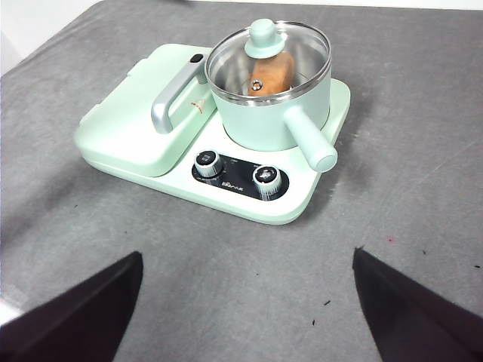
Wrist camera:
> Project the fingertip-to-pot near (264,124) vector onto the approach axis: how long is it? Use inches.
12 in.
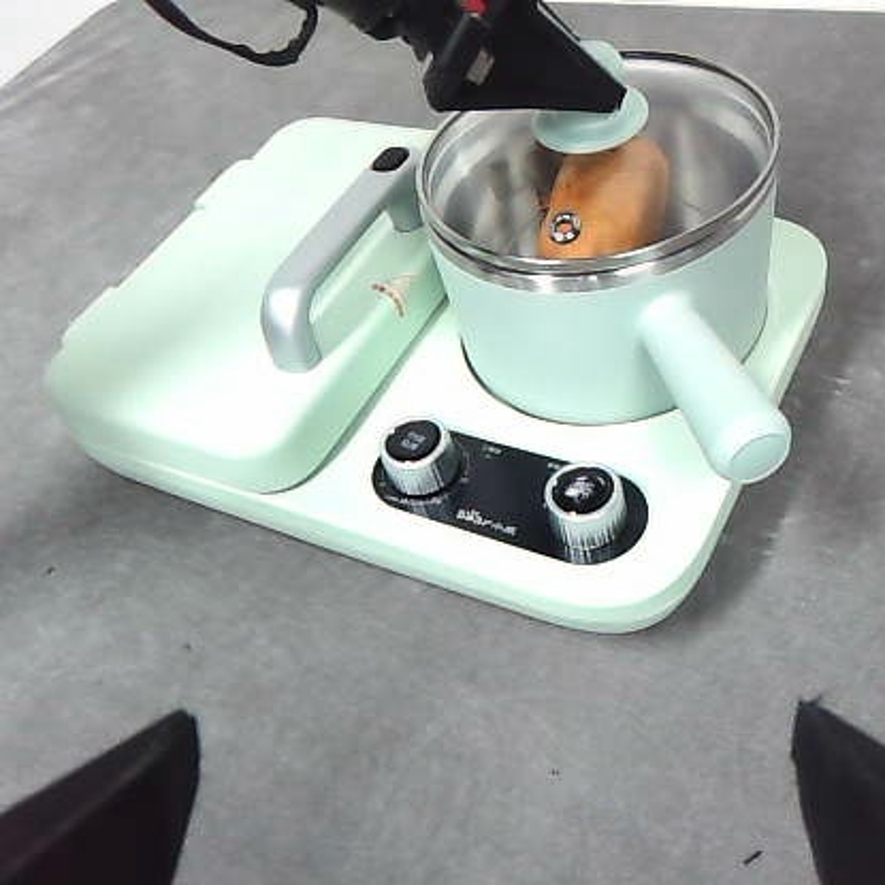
> Project the fingertip-to-potato near (604,201) vector onto the approach axis: how long is it? Use inches.
13 in.
